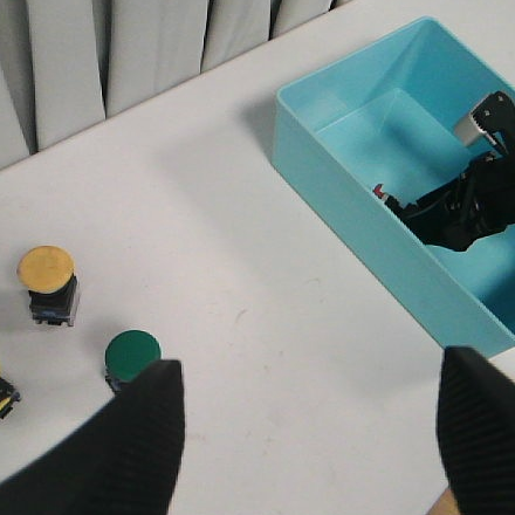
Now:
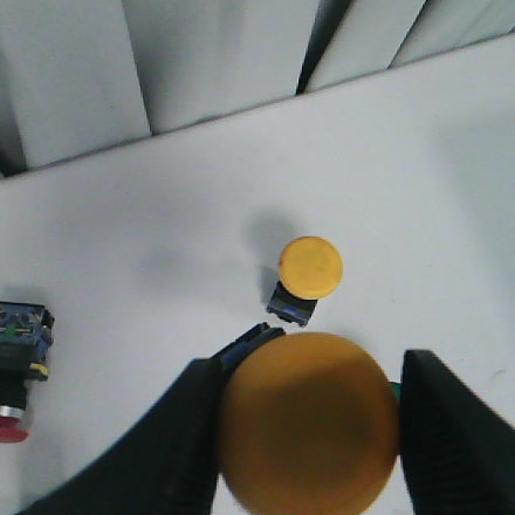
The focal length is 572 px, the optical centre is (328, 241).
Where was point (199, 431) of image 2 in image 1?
on the gripper
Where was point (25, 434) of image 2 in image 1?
out of view
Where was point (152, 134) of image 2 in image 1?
out of view
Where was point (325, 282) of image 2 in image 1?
[59, 275]
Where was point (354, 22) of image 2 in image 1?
[43, 85]
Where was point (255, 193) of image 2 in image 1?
[5, 236]
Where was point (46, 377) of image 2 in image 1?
out of view
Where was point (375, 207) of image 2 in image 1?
[114, 222]
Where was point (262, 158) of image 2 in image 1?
[6, 208]
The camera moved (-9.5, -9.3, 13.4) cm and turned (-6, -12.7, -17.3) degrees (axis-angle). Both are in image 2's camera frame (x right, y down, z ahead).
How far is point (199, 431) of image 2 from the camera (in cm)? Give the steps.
In image 1: it moves with the camera, so can't triangulate
Estimated depth ≈ 9.1 cm
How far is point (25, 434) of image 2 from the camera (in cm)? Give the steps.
In image 1: out of view, so can't triangulate
Estimated depth ≈ 34.3 cm
